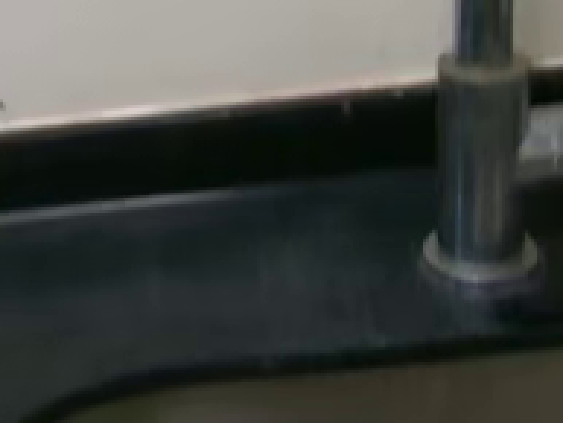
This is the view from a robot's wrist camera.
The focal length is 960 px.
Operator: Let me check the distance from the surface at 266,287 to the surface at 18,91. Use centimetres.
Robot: approximately 17.0 centimetres
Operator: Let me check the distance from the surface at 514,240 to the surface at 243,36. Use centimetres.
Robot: approximately 16.7 centimetres
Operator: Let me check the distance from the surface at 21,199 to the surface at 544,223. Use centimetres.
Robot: approximately 26.8 centimetres
